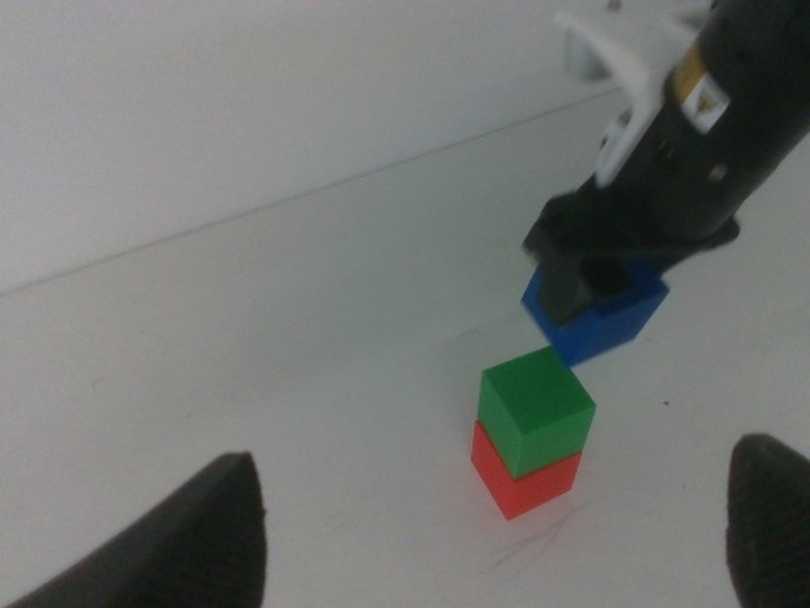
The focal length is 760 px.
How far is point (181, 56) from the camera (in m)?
0.573
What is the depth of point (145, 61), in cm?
56.0
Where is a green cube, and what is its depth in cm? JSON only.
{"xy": [535, 406], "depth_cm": 43.9}
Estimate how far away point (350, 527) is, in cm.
50.3
